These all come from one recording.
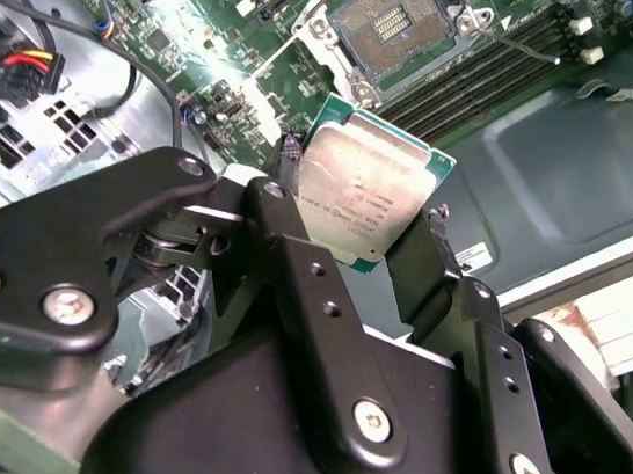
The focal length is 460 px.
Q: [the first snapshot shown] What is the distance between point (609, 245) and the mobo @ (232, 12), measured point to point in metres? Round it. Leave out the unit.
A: 0.23
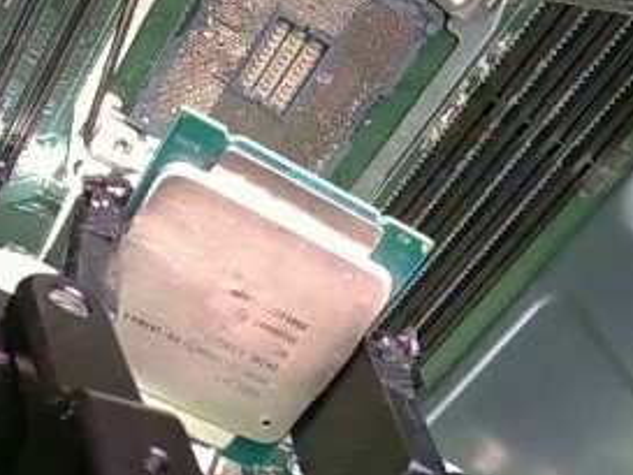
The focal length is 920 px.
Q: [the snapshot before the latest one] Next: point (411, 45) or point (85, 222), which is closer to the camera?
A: point (85, 222)
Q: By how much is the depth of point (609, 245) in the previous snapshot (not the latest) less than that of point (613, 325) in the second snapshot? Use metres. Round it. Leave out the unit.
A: 0.04
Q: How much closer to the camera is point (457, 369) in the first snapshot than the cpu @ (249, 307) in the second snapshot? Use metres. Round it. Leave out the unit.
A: 0.05
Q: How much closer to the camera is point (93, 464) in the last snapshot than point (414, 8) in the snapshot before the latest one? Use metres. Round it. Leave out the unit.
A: 0.18
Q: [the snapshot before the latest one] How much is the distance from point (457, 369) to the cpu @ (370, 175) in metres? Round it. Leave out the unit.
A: 0.07
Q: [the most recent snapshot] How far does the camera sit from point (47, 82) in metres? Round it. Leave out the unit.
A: 0.22
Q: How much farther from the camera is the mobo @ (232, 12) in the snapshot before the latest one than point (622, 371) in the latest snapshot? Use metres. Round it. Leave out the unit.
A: 0.05
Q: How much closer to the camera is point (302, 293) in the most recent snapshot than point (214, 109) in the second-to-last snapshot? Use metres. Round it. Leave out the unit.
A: 0.15
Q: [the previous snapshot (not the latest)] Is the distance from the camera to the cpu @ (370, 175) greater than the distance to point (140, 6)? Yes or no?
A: No.
